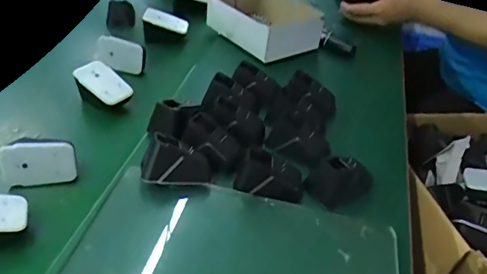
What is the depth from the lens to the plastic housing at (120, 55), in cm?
65.5
